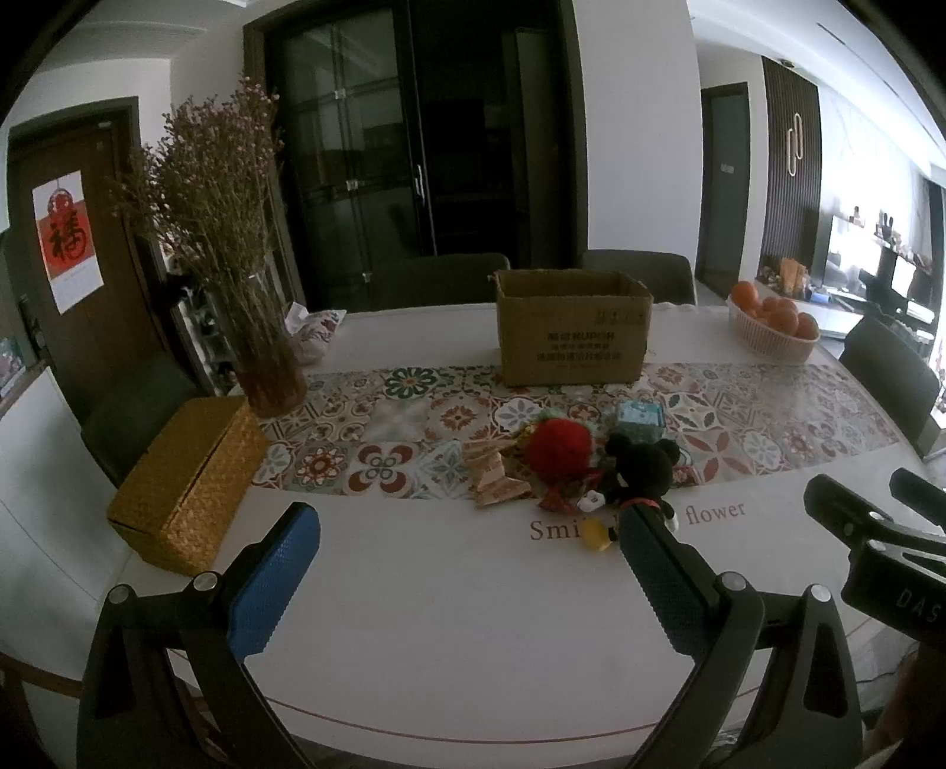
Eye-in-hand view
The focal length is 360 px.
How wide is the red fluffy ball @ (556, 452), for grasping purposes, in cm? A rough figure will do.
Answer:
Maybe 7 centimeters.
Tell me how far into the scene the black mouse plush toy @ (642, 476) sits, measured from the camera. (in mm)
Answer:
The depth is 335 millimeters.
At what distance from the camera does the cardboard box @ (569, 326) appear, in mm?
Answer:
I'd estimate 509 millimeters.
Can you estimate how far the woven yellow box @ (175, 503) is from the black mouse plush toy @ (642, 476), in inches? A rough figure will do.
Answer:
~20 inches
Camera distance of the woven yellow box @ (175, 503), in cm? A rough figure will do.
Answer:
Approximately 30 centimeters.
